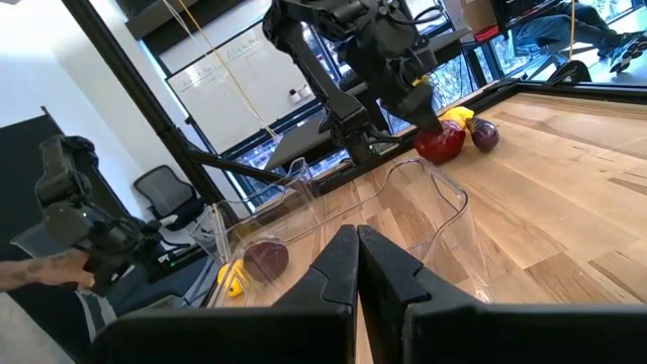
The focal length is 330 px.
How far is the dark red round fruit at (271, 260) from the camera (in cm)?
53.7
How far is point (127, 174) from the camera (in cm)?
330.1
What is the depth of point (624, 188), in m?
0.327
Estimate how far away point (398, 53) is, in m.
0.472
